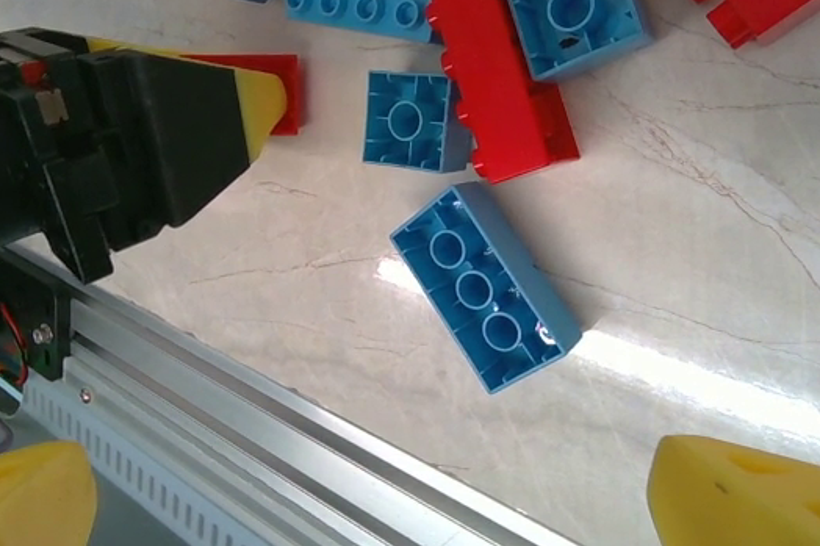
**On which side of the gripper does the red studded plastic brick at (514,114) appear in the picture, right or left? Return JSON.**
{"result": "right"}

**Considering only straight-line distance, is the small blue plastic brick at (499,307) more than 20 centimetres from the gripper's fingertips? Return JSON.**
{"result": false}

**On screen, must the red studded plastic brick at (514,114) move down or up to reach the small blue plastic brick at (499,307)? Return JSON.**
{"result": "down"}

